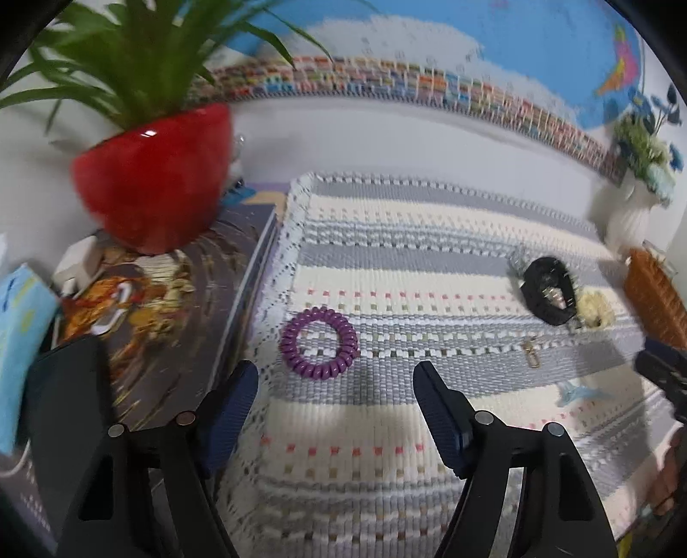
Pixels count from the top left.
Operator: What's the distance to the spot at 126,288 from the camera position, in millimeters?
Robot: approximately 165 millimeters
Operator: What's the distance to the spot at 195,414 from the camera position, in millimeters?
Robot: approximately 70 millimeters
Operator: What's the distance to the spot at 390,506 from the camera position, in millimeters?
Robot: approximately 110 millimeters
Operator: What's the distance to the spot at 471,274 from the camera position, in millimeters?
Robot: approximately 241 millimeters
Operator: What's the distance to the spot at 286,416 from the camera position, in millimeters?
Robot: approximately 148 millimeters
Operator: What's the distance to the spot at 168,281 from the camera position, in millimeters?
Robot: approximately 174 millimeters
